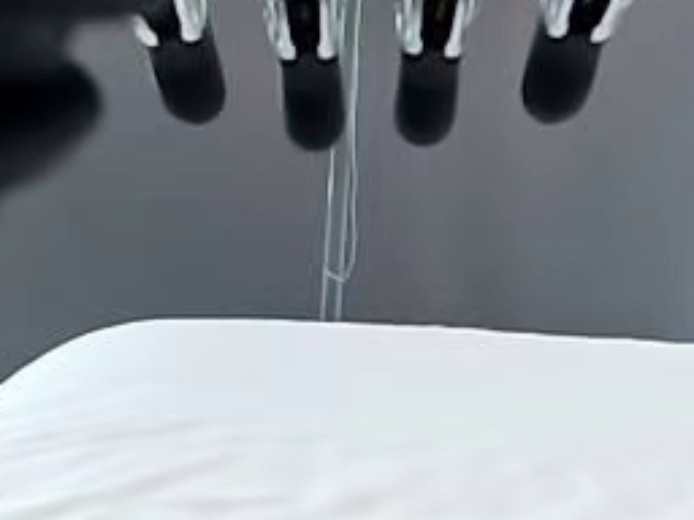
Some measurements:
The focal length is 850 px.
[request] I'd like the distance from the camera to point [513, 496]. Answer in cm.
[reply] 54.0 cm.
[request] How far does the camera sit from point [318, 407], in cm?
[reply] 69.9 cm.
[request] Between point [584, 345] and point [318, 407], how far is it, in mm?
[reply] 373 mm.
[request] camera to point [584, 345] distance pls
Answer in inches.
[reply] 37.0 in.
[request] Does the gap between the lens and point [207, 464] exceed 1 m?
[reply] No.
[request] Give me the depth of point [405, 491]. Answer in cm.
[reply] 54.4 cm.
